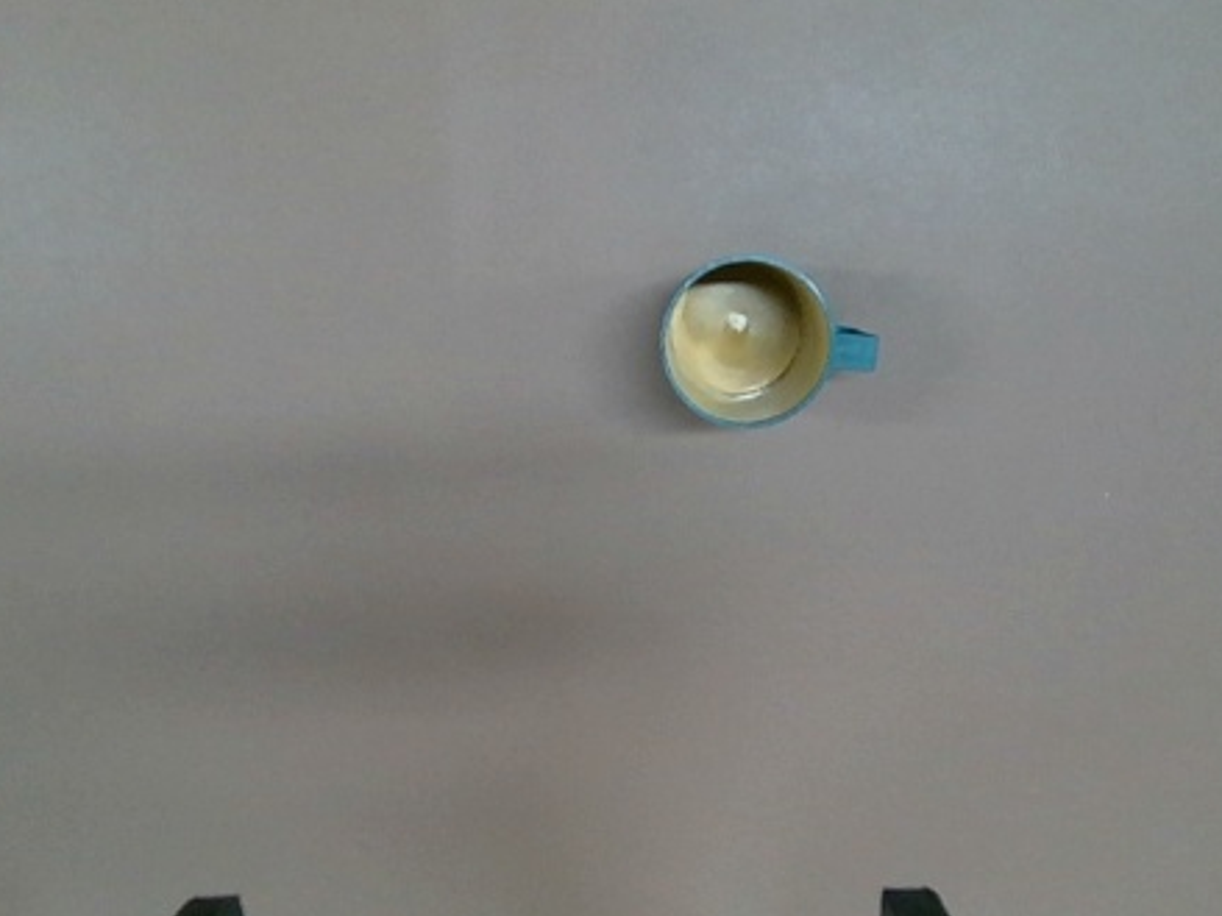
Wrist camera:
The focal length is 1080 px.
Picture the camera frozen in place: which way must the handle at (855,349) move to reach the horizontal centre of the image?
Left
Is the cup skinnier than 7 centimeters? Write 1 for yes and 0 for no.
0
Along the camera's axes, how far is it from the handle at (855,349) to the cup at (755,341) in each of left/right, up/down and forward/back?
Left: 4.3 centimeters; up: 1.5 centimeters; forward: 6.6 centimeters
